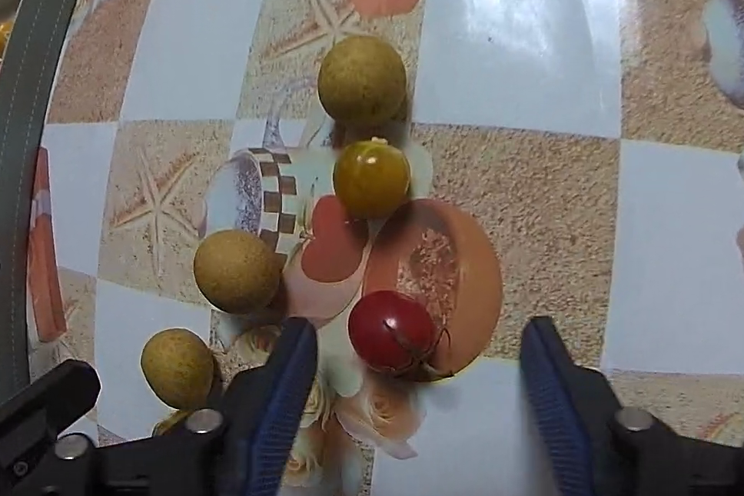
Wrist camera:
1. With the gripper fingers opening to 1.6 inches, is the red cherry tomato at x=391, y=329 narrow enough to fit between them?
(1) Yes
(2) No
(1)
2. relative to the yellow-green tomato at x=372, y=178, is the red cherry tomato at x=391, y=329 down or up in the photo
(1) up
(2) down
(2)
